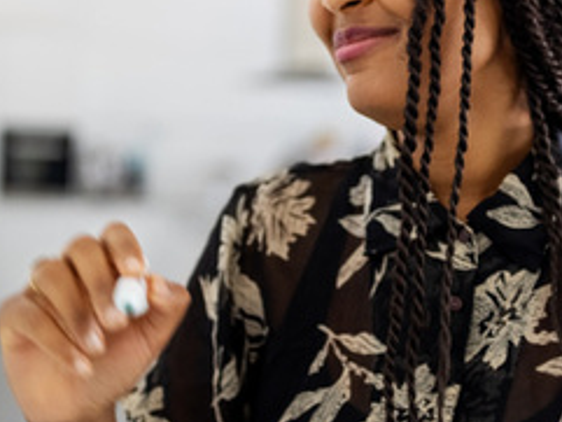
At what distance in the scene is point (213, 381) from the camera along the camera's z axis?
1047 millimetres

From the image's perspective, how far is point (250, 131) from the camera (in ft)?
28.1

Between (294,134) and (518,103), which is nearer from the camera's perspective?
(518,103)

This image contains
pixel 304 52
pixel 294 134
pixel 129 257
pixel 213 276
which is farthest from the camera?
pixel 294 134

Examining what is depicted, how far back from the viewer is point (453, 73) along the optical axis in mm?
1013

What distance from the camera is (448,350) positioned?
963 mm

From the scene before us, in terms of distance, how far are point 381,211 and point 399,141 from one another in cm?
6

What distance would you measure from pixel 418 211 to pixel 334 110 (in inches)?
295

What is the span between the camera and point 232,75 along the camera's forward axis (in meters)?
8.56

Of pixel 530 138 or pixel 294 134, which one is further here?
pixel 294 134

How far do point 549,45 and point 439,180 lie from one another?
145 mm

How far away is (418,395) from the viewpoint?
0.98m

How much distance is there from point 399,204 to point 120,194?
24.4 feet

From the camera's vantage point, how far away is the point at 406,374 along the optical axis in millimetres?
969

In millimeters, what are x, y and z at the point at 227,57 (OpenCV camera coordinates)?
(-351, -1021, 8560)

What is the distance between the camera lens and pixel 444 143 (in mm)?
1042

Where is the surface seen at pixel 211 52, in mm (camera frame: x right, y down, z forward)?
(-458, -1049, 8545)

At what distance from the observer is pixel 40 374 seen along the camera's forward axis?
922 mm

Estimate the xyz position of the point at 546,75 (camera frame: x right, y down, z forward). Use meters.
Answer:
(0.22, -0.11, 1.05)

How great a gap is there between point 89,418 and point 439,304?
11.0 inches

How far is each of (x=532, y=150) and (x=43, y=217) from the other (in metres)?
7.24

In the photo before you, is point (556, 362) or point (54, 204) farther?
point (54, 204)

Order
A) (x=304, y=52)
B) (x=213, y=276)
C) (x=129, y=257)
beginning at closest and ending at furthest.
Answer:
(x=129, y=257), (x=213, y=276), (x=304, y=52)
